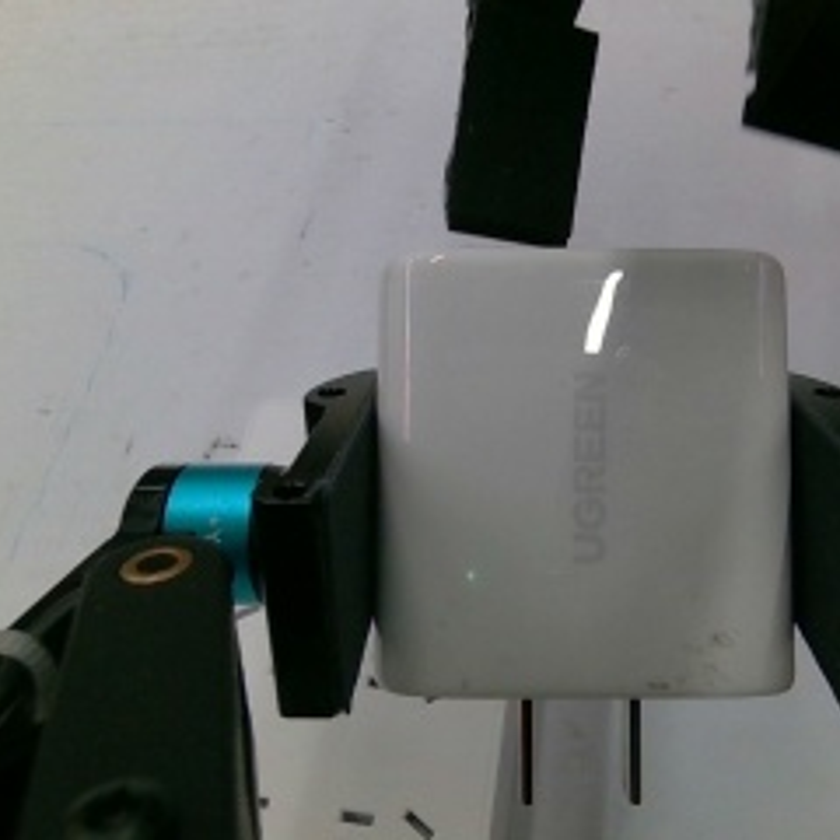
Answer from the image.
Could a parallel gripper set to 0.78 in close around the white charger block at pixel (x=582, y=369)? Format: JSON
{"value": false}

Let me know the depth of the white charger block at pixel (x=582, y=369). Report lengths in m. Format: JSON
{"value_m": 0.077}

